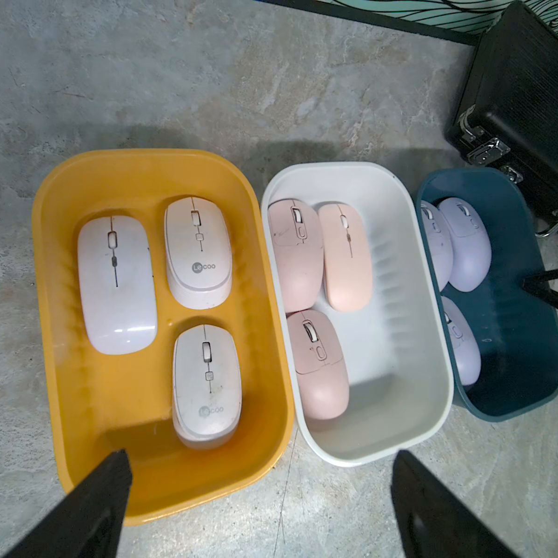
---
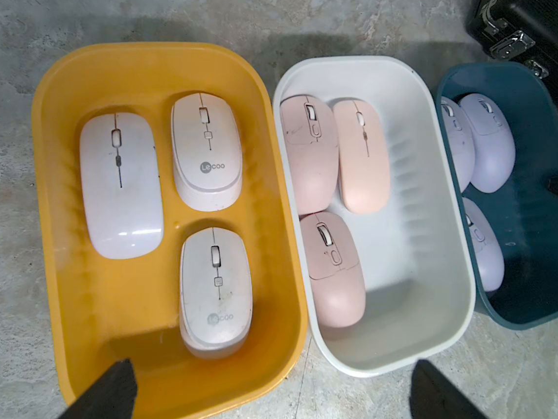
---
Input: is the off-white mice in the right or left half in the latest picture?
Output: left
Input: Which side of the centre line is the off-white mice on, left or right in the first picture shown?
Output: left
